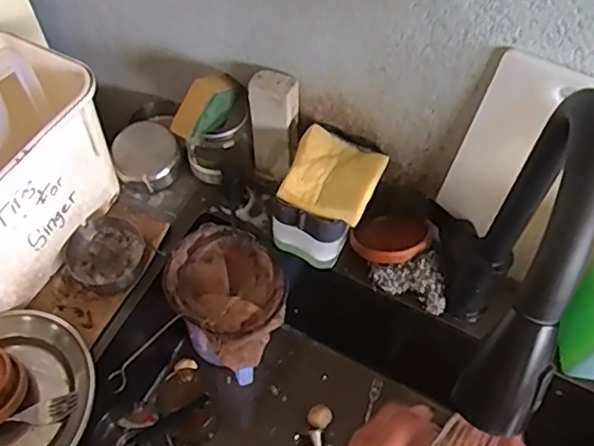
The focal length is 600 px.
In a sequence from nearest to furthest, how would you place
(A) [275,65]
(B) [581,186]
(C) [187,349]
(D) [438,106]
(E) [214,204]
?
(B) [581,186] < (D) [438,106] < (A) [275,65] < (E) [214,204] < (C) [187,349]

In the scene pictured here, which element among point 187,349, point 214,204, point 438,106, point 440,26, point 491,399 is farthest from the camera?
point 187,349

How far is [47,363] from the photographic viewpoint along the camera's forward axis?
2.240 ft

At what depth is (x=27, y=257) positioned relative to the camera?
2.207ft

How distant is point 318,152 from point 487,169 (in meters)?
0.187

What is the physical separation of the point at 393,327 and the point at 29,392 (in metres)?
0.535

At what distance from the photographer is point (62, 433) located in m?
0.615

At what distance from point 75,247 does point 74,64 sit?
0.233 meters

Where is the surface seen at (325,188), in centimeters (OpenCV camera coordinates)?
(3.2, -3.9, 68.8)

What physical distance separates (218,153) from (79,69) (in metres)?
0.209

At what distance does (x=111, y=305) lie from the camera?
0.721 meters

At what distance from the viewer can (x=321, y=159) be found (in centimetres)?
71.1

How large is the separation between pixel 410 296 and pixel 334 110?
246mm

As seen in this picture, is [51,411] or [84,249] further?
[84,249]

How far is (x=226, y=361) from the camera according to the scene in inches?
27.78

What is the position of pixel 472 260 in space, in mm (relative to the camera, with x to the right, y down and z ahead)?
(205, 45, 733)

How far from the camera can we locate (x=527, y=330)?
15.62 inches

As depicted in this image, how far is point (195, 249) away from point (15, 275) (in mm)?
222

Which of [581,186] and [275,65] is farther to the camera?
[275,65]

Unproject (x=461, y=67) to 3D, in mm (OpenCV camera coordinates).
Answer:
(160, -153, 611)

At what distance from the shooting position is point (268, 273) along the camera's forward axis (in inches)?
29.72

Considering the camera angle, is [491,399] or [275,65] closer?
[491,399]

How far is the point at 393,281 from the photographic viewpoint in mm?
745
